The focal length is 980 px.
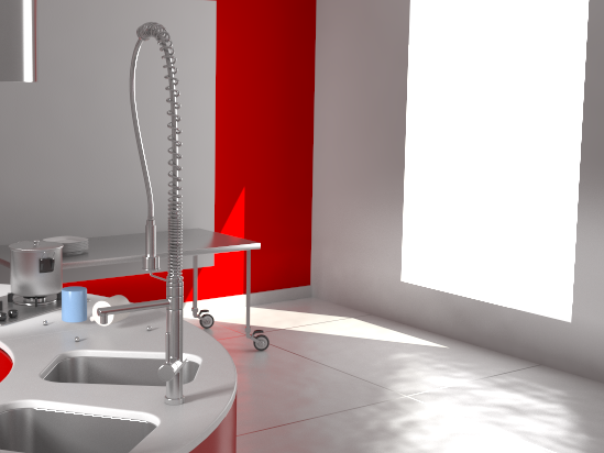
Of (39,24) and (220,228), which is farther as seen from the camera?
(220,228)

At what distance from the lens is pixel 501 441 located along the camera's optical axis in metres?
4.67

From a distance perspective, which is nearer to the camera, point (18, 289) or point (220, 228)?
point (18, 289)

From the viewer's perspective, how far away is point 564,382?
565 centimetres

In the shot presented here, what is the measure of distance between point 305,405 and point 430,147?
8.13 ft

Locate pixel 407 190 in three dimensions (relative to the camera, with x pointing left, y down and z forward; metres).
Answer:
(-0.72, -0.25, 6.80)

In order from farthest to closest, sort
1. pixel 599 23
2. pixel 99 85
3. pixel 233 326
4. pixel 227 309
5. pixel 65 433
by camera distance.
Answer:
pixel 227 309
pixel 233 326
pixel 99 85
pixel 599 23
pixel 65 433

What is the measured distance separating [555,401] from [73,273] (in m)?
2.95

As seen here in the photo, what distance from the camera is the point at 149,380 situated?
282cm

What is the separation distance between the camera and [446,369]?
581 centimetres

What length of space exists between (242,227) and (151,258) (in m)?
4.80

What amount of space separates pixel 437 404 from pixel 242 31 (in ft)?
10.3

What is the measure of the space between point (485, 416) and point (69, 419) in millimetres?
3104

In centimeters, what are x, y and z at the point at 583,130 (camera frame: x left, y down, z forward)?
(-158, -54, 561)

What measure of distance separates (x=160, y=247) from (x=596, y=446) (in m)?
2.61

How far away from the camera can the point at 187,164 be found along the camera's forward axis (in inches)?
255

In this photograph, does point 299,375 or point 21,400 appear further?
point 299,375

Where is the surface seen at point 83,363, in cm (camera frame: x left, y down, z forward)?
(64, 40, 281)

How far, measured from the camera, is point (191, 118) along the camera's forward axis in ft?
21.2

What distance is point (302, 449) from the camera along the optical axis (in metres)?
4.49

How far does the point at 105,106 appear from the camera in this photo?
606 cm

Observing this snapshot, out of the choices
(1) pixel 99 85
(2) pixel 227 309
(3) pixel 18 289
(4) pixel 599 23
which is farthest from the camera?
(2) pixel 227 309

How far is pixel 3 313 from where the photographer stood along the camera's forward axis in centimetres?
309
